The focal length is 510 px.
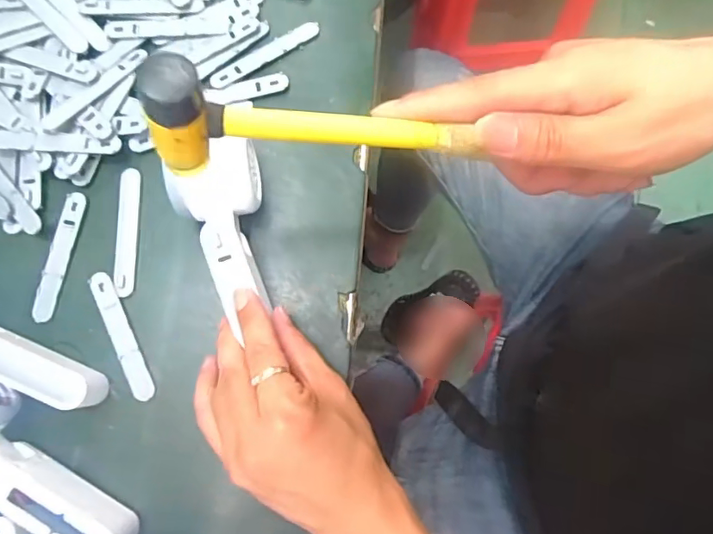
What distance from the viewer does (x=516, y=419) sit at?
0.432 metres

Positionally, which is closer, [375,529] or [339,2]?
[375,529]

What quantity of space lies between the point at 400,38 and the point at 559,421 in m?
0.923

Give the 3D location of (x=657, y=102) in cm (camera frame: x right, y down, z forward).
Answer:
(12.7, -6.9, 21.7)

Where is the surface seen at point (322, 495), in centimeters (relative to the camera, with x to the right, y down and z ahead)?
(-1.8, 12.2, 27.3)

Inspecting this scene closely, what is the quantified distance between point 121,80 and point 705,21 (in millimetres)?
1345

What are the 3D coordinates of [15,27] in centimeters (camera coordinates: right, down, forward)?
(-26.3, -18.6, 39.6)

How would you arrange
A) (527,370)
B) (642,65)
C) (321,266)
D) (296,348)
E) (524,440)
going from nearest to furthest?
(642,65) < (296,348) < (321,266) < (524,440) < (527,370)

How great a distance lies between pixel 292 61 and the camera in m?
0.399

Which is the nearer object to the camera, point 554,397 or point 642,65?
point 642,65

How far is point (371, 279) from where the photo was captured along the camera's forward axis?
108.9 centimetres

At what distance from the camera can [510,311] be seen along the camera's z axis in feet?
1.737

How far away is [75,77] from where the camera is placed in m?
0.379

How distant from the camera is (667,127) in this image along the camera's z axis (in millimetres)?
218

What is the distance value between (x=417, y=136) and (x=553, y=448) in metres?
0.262

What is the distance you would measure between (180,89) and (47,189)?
0.245 metres

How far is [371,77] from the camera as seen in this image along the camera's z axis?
40.6 centimetres

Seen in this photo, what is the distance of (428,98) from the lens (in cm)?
23.2

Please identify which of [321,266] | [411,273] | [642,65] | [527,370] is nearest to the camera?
[642,65]

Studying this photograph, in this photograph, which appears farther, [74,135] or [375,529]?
[74,135]

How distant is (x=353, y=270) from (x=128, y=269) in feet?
0.526

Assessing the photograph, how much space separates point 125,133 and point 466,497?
41.7cm

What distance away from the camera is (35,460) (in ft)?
1.061
